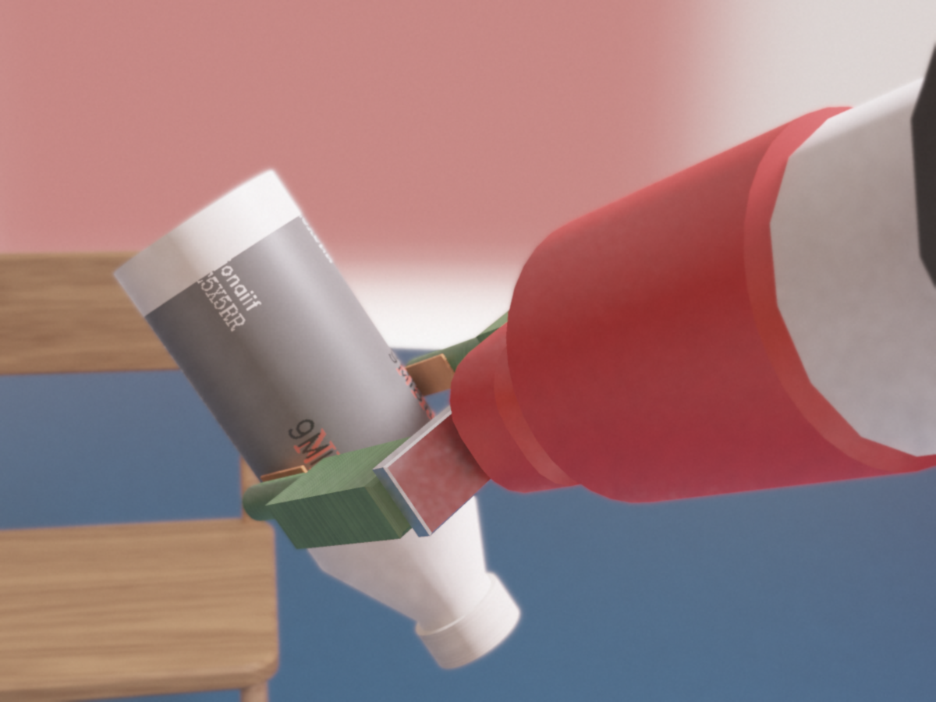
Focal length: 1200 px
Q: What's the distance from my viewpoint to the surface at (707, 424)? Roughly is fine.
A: approx. 20 centimeters
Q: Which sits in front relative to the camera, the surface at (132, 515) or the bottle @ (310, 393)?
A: the bottle @ (310, 393)
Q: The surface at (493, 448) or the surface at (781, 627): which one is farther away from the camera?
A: the surface at (781, 627)
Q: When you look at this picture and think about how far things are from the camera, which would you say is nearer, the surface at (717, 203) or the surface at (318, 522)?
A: the surface at (717, 203)
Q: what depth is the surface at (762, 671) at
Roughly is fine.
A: approx. 222 centimeters
